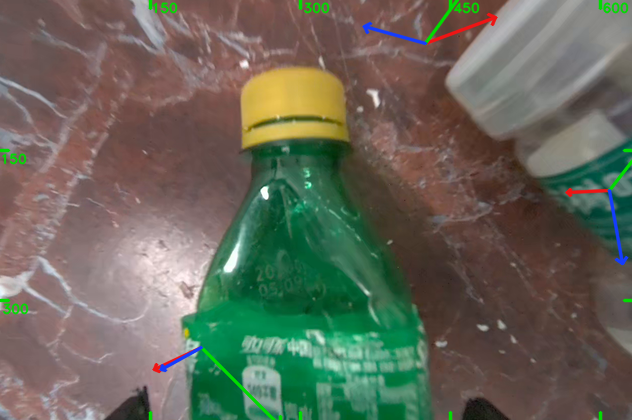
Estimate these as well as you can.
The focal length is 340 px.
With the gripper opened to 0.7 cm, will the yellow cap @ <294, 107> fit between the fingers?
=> no
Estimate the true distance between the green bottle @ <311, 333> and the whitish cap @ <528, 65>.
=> About 6.8 cm.
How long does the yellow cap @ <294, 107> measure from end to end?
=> Around 2.8 cm, longest side.
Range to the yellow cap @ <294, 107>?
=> Roughly 8.7 cm from the viewpoint.
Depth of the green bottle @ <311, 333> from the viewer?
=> Its depth is about 7.9 cm.
